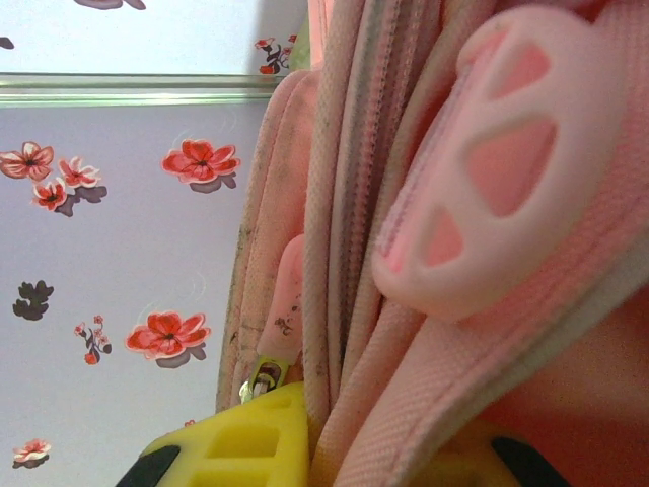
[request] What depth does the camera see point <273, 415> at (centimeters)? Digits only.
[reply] 7.3
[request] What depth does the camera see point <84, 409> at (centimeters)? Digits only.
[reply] 55.5
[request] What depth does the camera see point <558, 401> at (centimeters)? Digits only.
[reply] 8.5
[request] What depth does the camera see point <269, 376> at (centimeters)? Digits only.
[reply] 9.3
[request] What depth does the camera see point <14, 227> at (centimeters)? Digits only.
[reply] 55.2
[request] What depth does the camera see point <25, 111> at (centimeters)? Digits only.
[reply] 56.7
